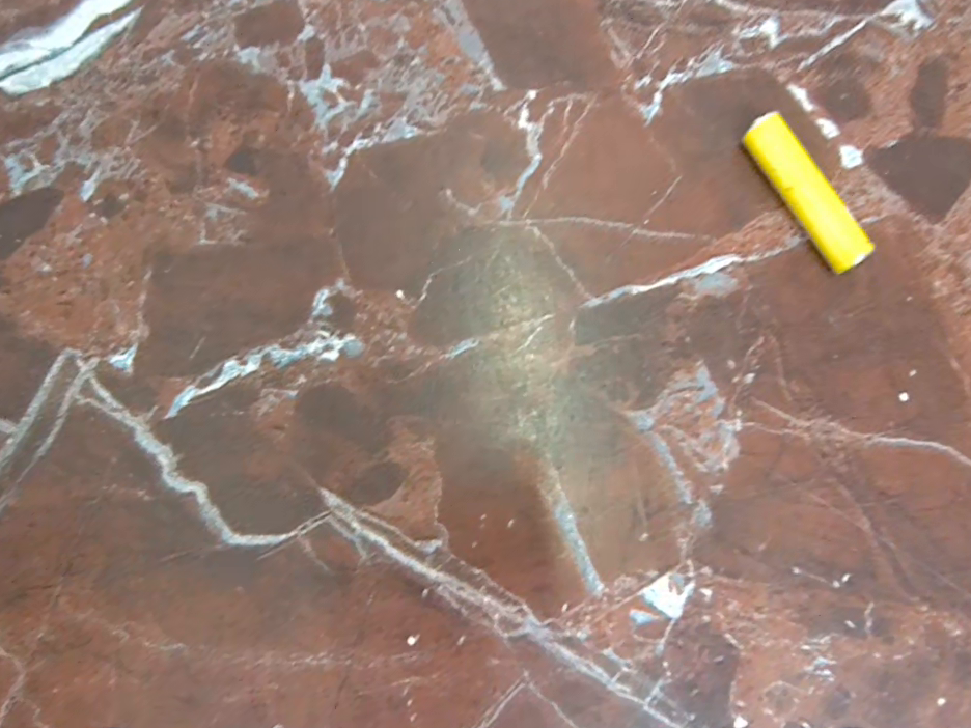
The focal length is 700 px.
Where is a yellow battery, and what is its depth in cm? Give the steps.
Pixel: (770, 142)
Endpoints: (756, 121), (857, 264)
Size in pixels = sqrt((857 - 756)^2 + (264 - 121)^2) = 175 px
Physical size ≈ 4.4 cm
Depth = focal length * physical size / size in pixels = 700 * 4.4 / 175 = 17.6 cm
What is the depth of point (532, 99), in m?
0.197
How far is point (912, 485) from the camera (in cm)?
17.8
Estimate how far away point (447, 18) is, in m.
0.202
